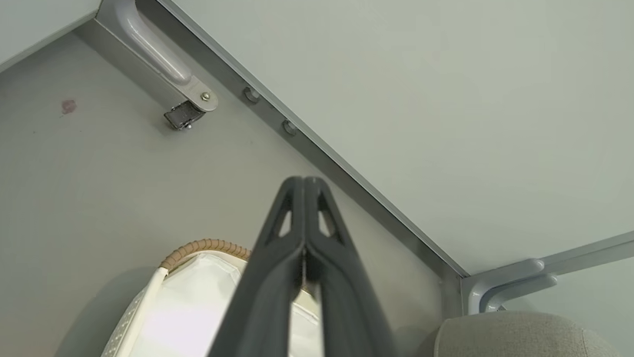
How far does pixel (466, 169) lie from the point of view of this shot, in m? 0.710
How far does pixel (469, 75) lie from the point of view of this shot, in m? 0.585
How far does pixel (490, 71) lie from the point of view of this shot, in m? 0.575
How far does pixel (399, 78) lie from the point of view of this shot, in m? 0.613
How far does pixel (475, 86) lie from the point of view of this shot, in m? 0.596
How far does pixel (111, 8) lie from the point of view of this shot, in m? 0.479
